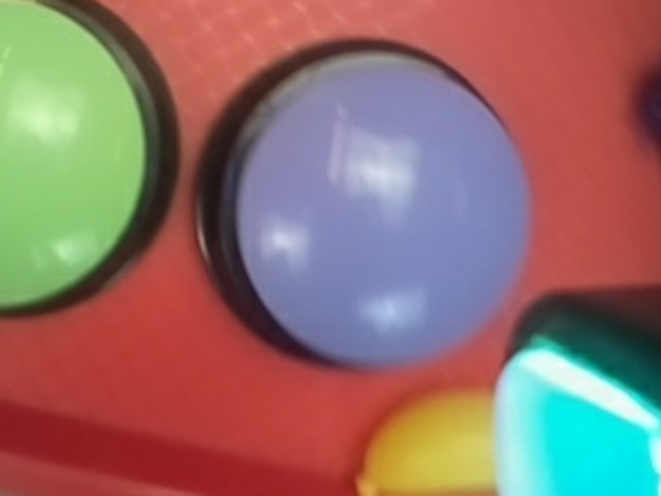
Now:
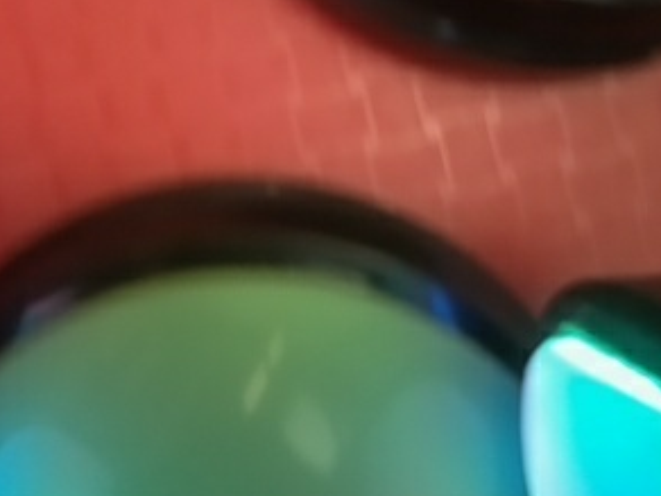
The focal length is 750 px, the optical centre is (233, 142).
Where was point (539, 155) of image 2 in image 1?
out of view
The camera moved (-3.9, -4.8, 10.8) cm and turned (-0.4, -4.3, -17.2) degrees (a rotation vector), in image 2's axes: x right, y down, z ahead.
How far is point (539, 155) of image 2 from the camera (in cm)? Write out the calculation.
Same point in image 1: out of view, so can't triangulate
Estimated depth ≈ 9.4 cm
